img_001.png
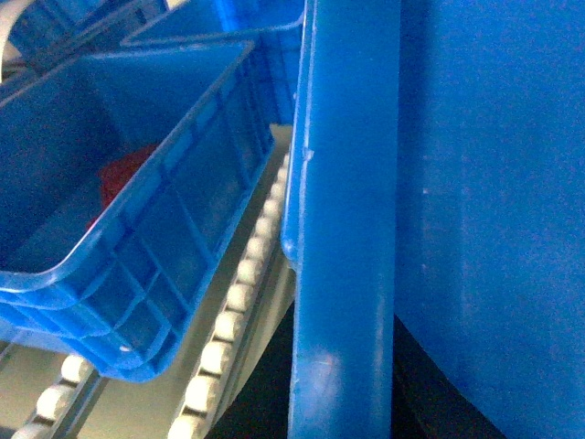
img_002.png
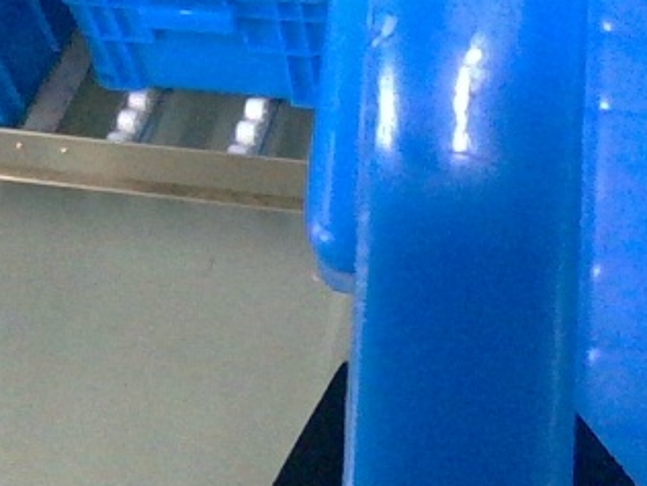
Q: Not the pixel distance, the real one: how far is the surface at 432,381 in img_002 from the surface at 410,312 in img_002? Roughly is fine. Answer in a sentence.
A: My estimate is 6 mm.
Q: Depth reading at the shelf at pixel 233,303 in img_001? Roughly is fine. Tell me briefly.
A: Around 403 mm.
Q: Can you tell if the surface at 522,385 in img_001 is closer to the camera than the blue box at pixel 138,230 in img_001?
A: yes
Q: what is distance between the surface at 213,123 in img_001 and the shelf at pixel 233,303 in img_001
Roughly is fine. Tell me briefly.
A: Looks like 205 mm.
